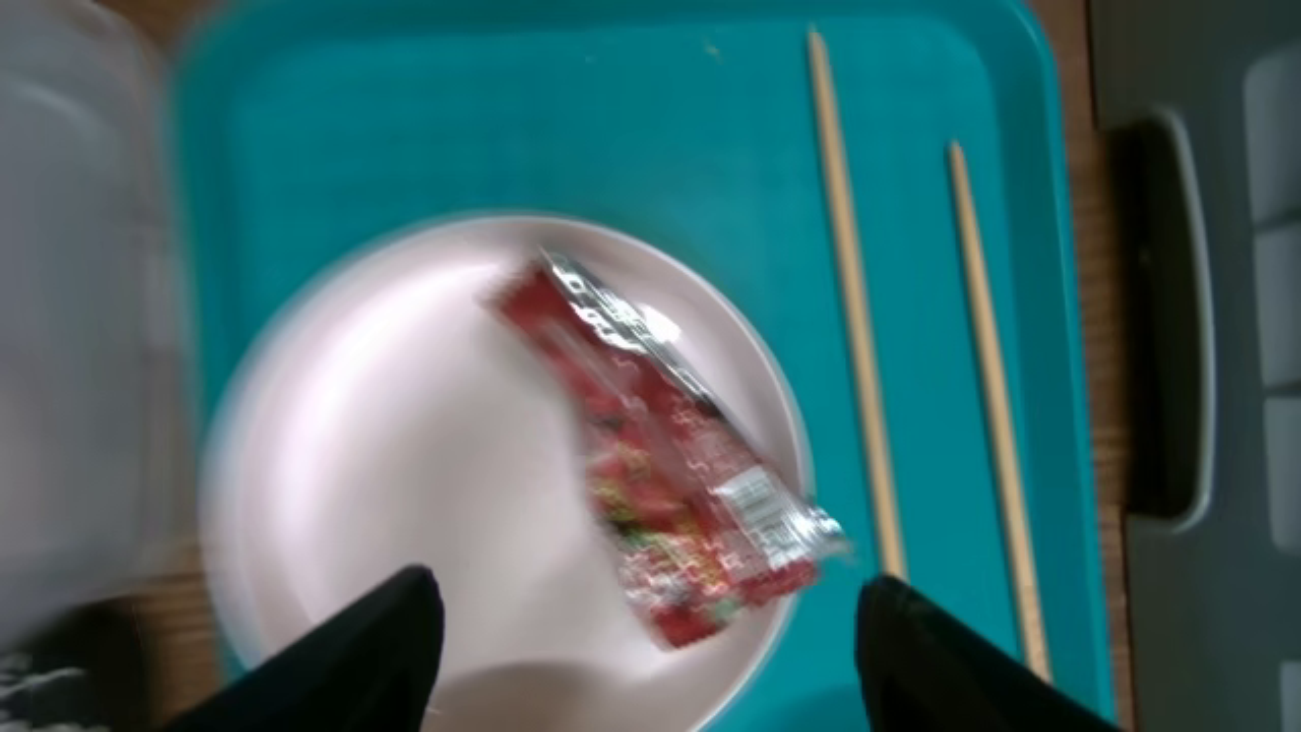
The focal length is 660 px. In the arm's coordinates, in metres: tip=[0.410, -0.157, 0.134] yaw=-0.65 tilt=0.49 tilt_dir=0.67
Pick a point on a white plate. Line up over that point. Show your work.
White plate: at (391, 460)
Going straight down, the gripper lands at: (601, 480)
Offset right in the picture ≈ -0.069 m
Offset up in the picture ≈ 0.004 m
Picture right, in the arm's axes = (cos(yaw), sin(yaw)) = (cos(-0.65), sin(-0.65)) = (0.796, -0.605)
Picture up, in the arm's axes = (-sin(yaw), cos(yaw)) = (0.605, 0.796)
Move = offset right × picture right + offset up × picture up = -0.069 × (0.796, -0.605) + 0.004 × (0.605, 0.796) = (-0.053, 0.045) m
Goal = tip + move = (0.410, -0.157) + (-0.053, 0.045) = (0.357, -0.112) m
Distance to move = √((-0.053)² + 0.045²) = 0.070 m
Lined up already (within 0.02 m)? 0.070 ≥ 0.02, so no
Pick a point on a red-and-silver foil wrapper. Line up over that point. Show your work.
Red-and-silver foil wrapper: at (720, 537)
Going straight down, the gripper lands at: (601, 480)
Offset right in the picture ≈ 0.039 m
Offset up in the picture ≈ -0.018 m
Picture right, in the arm's axes = (cos(yaw), sin(yaw)) = (cos(-0.65), sin(-0.65)) = (0.796, -0.605)
Picture up, in the arm's axes = (-sin(yaw), cos(yaw)) = (0.605, 0.796)
Move = offset right × picture right + offset up × picture up = 0.039 × (0.796, -0.605) + (-0.018) × (0.605, 0.796) = (0.020, -0.038) m
Goal = tip + move = (0.410, -0.157) + (0.020, -0.038) = (0.430, -0.195) m
Distance to move = √(0.020² + (-0.038)²) = 0.043 m
Lined up already (within 0.02 m)? 0.043 ≥ 0.02, so no
